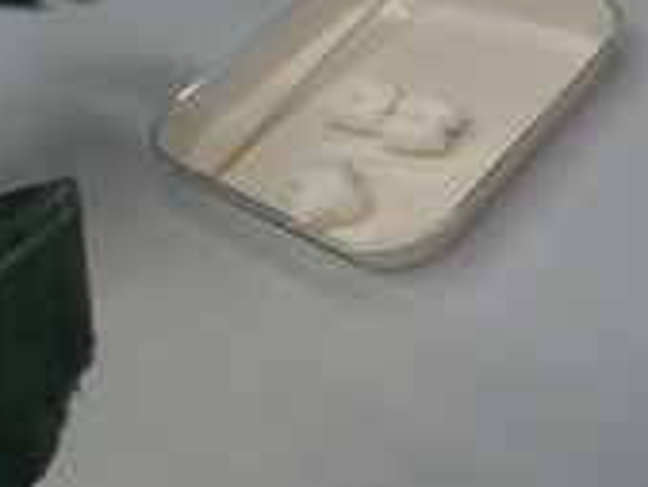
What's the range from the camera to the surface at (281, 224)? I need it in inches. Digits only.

11.5

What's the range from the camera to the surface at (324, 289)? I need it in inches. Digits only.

10.9

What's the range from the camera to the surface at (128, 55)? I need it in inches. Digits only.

17.1

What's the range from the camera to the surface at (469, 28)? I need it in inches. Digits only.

13.8

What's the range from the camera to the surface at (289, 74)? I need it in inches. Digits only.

14.6

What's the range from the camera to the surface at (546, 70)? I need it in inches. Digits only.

12.4

